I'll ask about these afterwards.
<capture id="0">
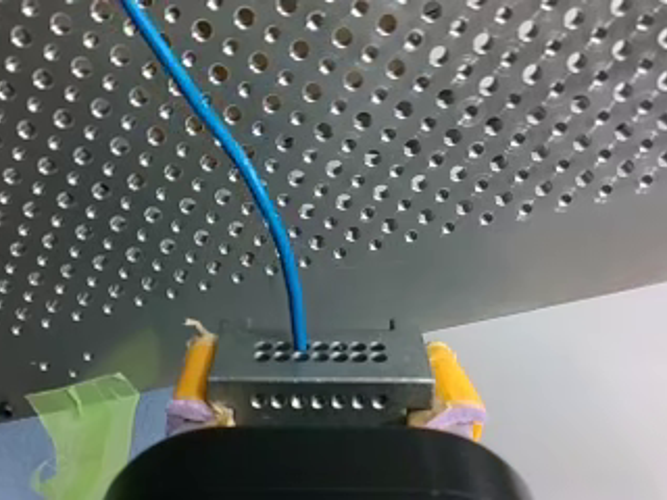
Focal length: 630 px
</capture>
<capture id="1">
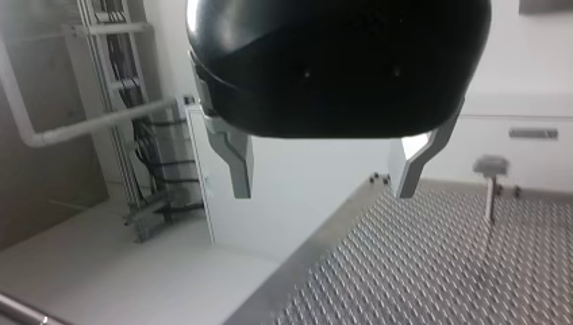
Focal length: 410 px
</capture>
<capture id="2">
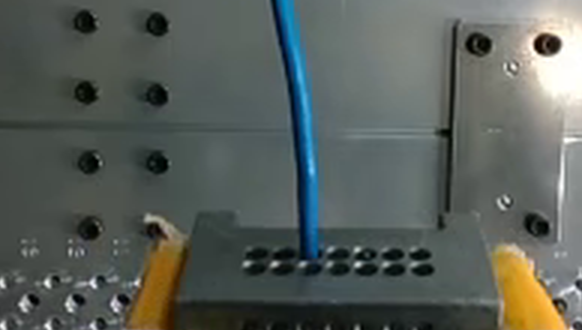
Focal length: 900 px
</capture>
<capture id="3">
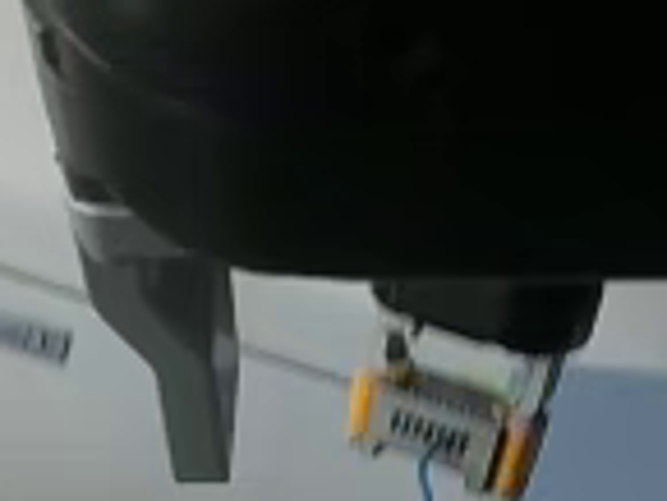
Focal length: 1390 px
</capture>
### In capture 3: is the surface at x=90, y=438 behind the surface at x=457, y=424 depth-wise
yes

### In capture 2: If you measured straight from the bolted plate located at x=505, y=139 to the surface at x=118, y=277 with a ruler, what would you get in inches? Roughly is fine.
7 in

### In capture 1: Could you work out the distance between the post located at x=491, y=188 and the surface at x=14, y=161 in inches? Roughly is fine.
95 in

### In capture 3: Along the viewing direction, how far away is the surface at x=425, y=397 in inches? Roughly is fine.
18 in

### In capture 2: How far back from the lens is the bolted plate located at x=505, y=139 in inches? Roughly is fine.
16 in

